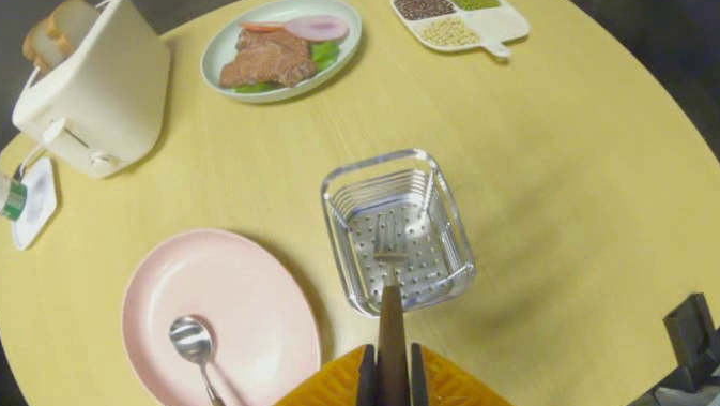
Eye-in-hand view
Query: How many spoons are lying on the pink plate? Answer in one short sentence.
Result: There is one spoon on the pink plate.
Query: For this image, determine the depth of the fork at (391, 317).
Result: The camera is separated from the fork at (391, 317) by 0.157 m.
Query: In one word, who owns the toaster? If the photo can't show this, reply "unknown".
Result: Unknown
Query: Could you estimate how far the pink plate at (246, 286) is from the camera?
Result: The distance from the camera to the pink plate at (246, 286) is 0.277 m.
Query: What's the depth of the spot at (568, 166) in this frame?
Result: The spot at (568, 166) has a depth from the camera of 0.300 m.
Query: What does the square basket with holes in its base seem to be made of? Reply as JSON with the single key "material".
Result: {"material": "metal"}
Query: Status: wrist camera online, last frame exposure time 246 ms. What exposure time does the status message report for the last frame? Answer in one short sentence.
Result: The reported exposure time is 246 ms.
